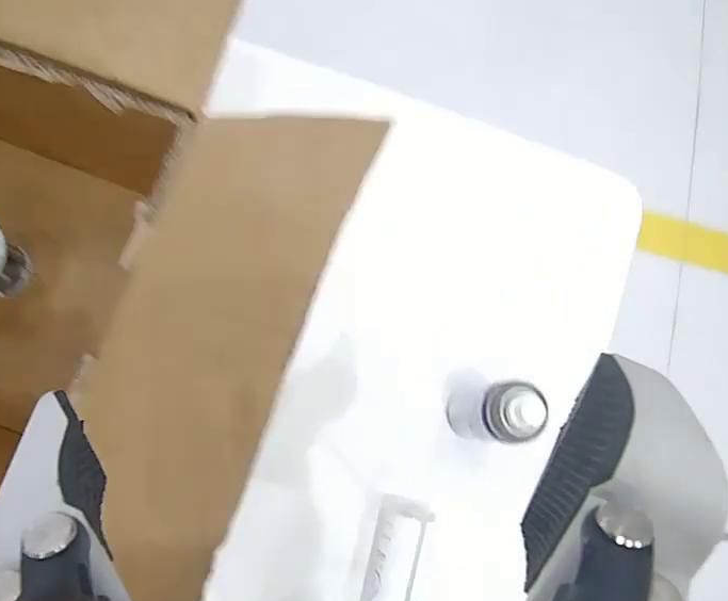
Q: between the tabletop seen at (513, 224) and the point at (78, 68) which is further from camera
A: Farther: the tabletop seen at (513, 224)
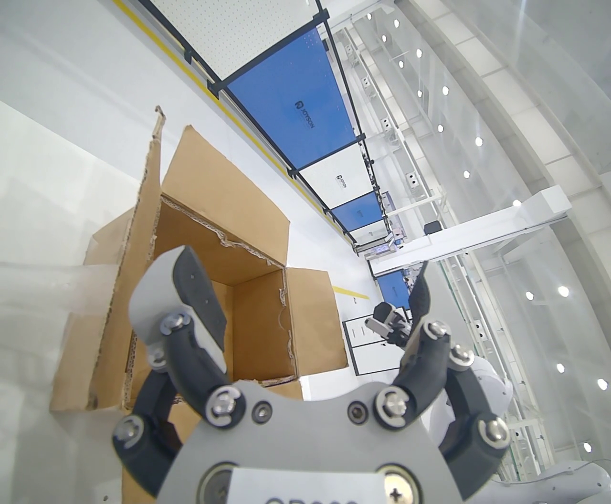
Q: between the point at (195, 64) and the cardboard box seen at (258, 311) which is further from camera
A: Farther: the point at (195, 64)
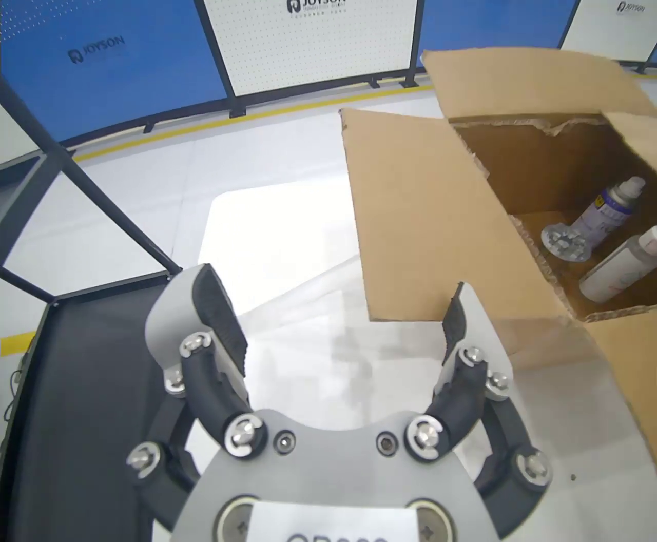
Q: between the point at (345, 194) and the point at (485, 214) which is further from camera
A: Farther: the point at (345, 194)
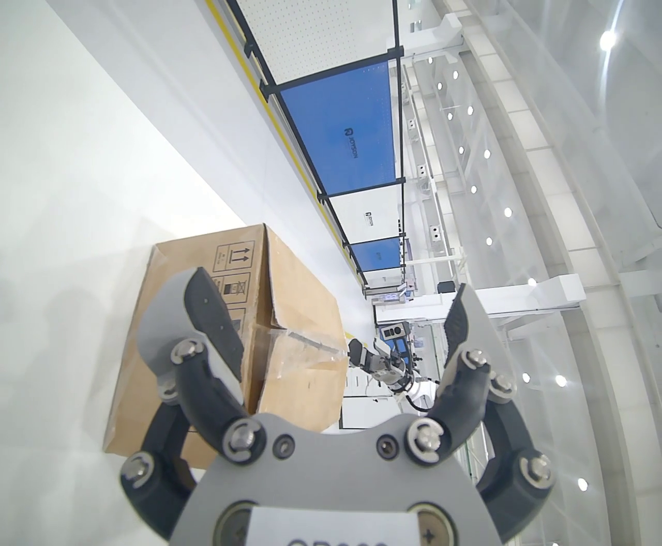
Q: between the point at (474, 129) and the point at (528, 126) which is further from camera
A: Farther: the point at (474, 129)
